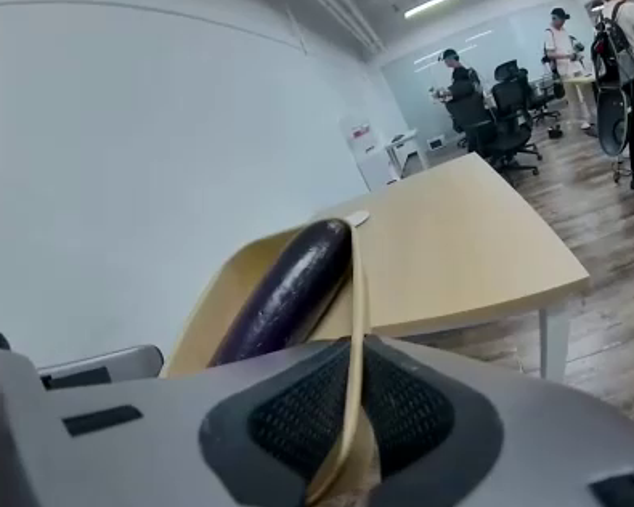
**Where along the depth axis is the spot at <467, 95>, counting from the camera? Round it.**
1.8m

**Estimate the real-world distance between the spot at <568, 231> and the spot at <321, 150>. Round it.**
1.8m

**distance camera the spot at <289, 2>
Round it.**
1.9m

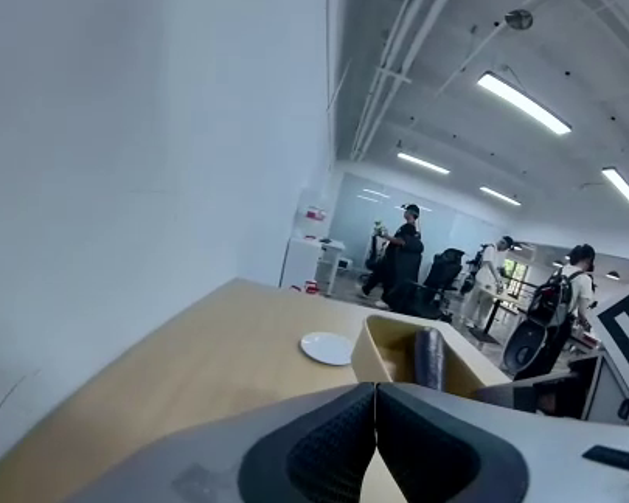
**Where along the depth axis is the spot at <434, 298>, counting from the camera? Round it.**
2.5m

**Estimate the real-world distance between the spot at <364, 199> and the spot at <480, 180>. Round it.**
2.7m

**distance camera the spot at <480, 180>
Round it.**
4.4m

